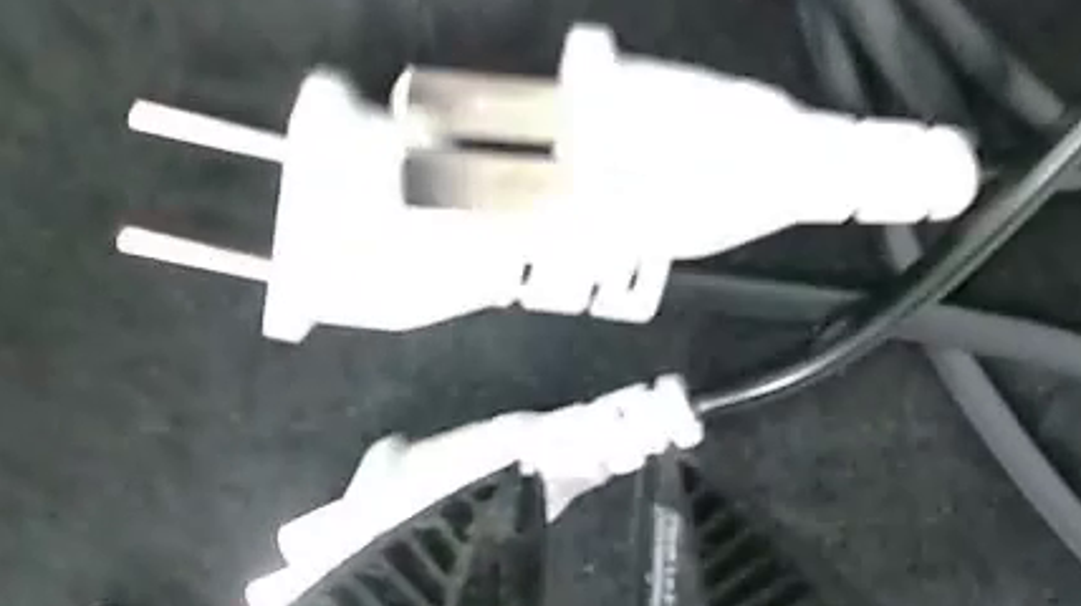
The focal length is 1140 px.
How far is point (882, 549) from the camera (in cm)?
13.8
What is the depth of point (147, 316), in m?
0.122
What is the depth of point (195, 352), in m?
0.124
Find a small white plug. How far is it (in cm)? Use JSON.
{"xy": [554, 198], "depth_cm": 10.3}
